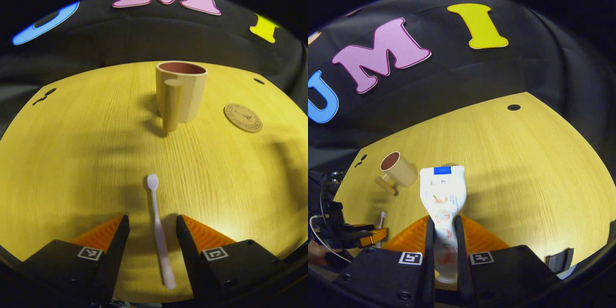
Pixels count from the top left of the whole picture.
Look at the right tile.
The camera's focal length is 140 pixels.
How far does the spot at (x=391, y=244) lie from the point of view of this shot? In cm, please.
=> I'd estimate 7.2 cm.
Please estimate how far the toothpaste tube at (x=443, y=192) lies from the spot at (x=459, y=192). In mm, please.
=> It comes to 15 mm.
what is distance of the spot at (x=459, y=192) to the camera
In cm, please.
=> It's about 12.0 cm away.
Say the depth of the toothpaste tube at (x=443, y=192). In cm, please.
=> 11.9 cm, roughly.
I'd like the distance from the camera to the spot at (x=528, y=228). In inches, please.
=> The spot at (x=528, y=228) sits about 8.0 in away.
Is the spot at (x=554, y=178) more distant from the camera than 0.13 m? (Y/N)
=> Y
